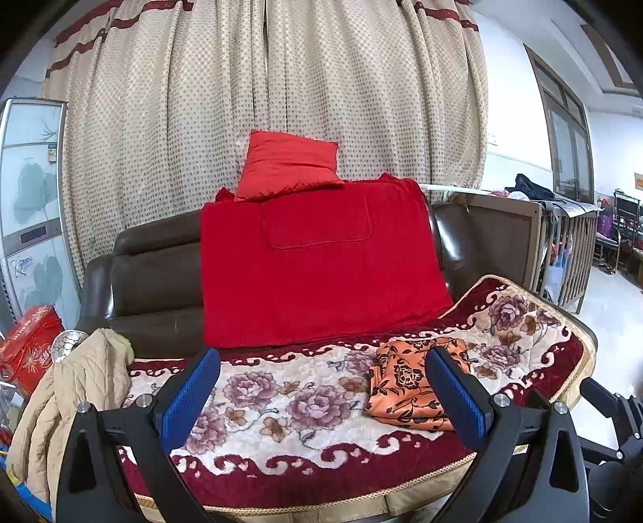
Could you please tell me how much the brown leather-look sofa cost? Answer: Can't tell from the photo
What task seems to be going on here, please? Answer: The gripper seems to be tidying or handling fabric items on the sofa.
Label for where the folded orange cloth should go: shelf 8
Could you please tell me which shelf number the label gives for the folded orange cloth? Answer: The label says the folded orange cloth should go on shelf 8.
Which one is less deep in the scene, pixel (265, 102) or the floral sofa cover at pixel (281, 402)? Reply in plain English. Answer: That would be the floral sofa cover at pixel (281, 402).
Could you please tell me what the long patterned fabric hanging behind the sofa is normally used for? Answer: Covering a window
